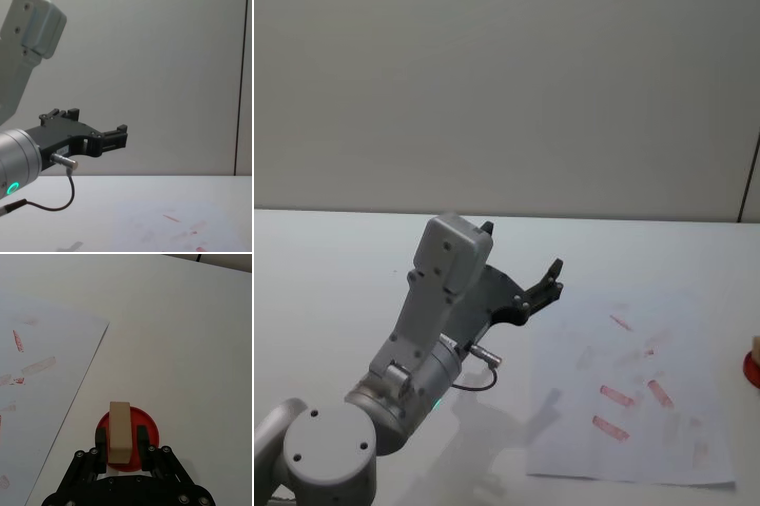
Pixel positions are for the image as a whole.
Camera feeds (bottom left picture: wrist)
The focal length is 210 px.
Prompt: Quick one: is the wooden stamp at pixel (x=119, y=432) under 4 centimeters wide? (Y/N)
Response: Y.

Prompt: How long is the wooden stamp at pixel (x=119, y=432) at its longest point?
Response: 5.0 centimeters.

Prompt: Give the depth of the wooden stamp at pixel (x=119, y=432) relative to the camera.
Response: 16.2 centimeters.

